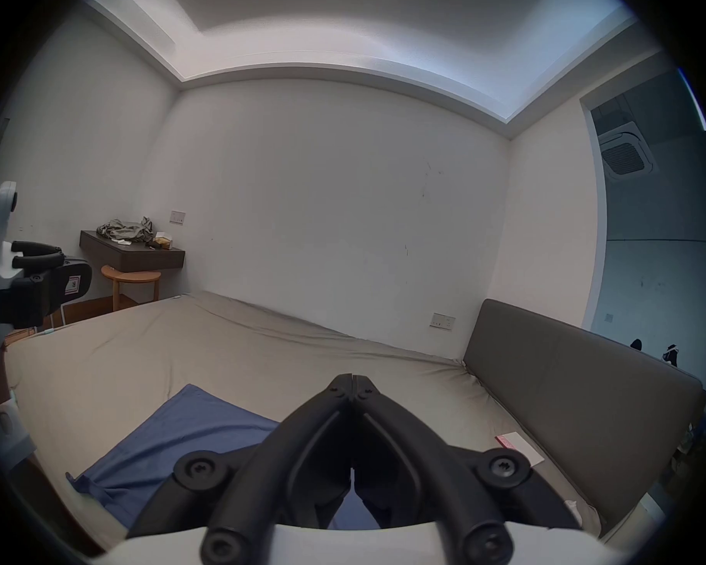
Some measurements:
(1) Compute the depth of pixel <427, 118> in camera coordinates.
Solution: 4.3 ft
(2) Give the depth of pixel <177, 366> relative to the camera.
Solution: 1.9 ft
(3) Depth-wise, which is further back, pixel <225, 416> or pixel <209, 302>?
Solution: Pixel <209, 302>
